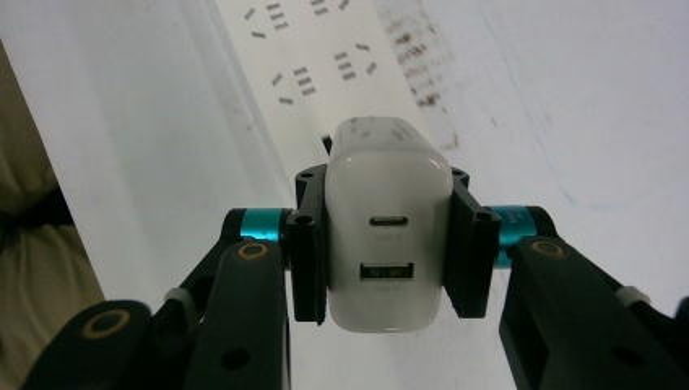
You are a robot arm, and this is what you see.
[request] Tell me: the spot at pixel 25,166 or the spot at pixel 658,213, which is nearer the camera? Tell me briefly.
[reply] The spot at pixel 658,213.
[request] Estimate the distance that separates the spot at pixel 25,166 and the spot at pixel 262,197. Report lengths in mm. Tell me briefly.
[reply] Best guess: 316 mm.
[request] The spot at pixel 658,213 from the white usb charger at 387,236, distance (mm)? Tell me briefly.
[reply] My estimate is 260 mm.
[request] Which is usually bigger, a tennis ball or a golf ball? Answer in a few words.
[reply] A tennis ball
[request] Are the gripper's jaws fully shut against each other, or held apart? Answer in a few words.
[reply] Held apart, partly open
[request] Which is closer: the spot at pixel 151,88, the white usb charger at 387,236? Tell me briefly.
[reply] The white usb charger at 387,236 is closer to the camera.
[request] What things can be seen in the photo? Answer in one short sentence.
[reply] A white charger between two black gripper jaws, a pale strip with dark dashes, a white surface with brown marks, and some tan fabric at the left.
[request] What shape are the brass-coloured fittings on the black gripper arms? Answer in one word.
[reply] Round
